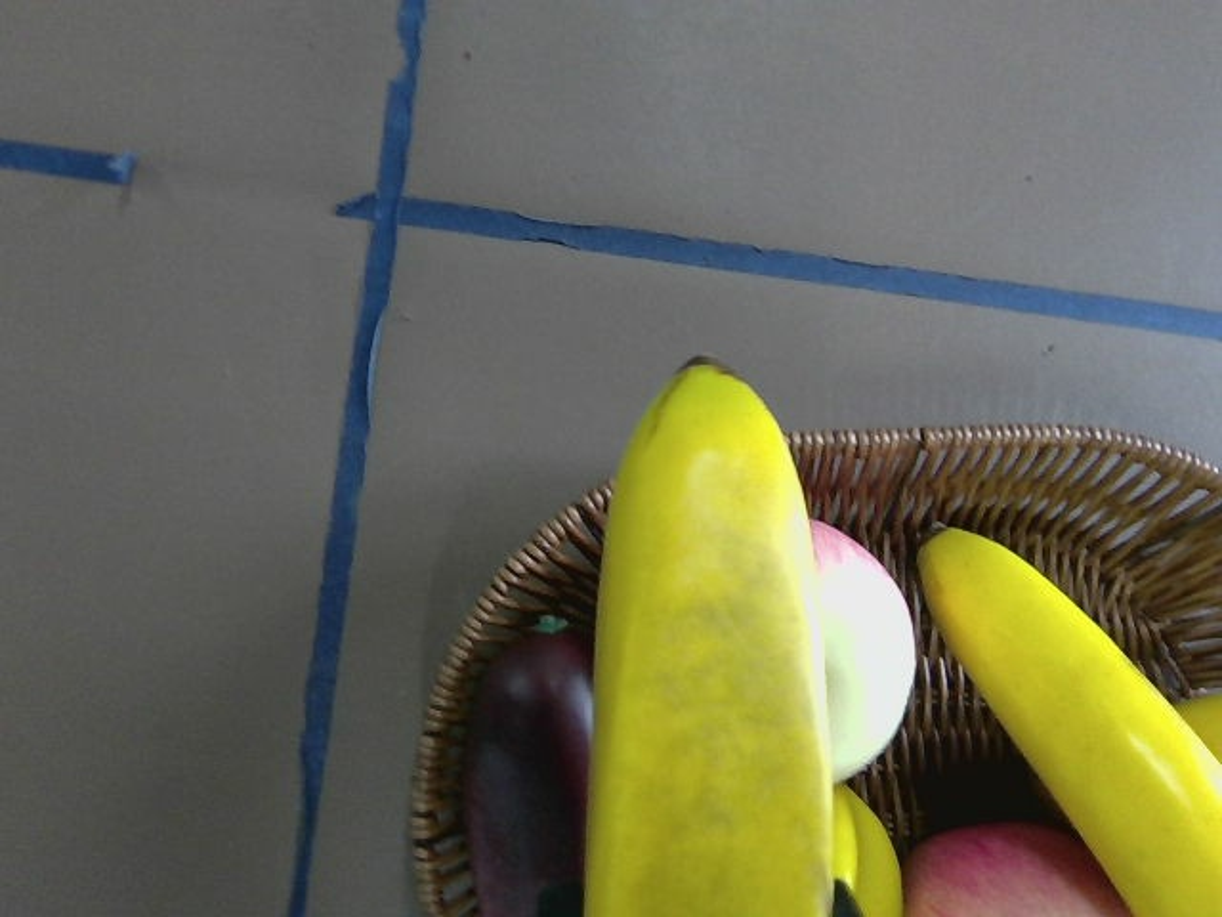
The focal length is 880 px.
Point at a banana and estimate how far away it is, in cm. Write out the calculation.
Position in the image: (1110, 746)
Endpoints: (1026, 758), (1143, 676)
Apparent span = sqrt((1143 - 1026)^2 + (758 - 676)^2) = 143 px
Physical span: about 3.8 cm
Depth = focal length * physical span / apparent span = 880 * 3.8 / 143 = 23.4 cm
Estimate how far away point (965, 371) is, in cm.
32.0
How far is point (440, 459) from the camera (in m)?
0.313
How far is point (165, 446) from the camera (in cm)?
31.0
